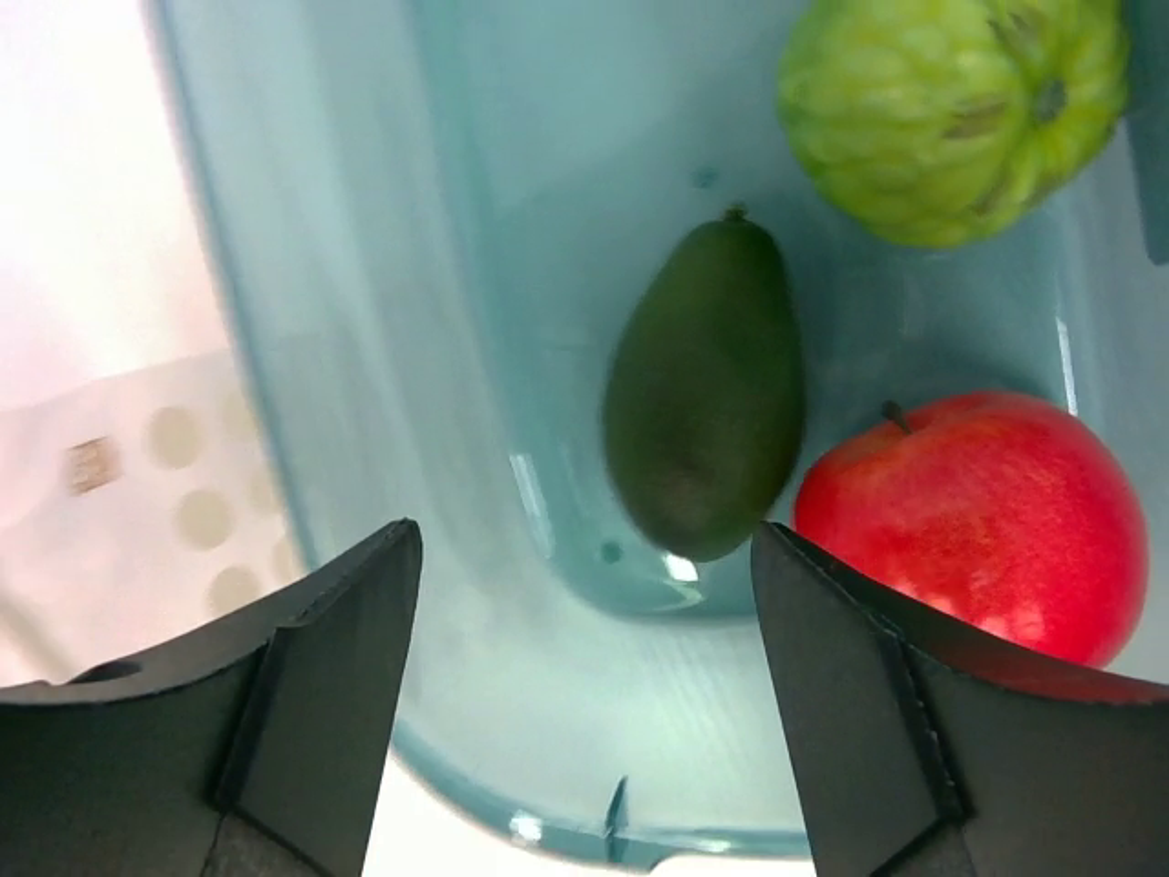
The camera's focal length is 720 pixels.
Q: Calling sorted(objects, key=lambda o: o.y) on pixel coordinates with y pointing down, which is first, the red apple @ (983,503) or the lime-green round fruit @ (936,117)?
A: the lime-green round fruit
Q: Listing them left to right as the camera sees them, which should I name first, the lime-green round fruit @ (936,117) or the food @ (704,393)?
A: the food
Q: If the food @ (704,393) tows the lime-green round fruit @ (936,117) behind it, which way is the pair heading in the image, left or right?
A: left
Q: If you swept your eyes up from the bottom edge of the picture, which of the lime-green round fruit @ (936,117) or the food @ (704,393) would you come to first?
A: the food
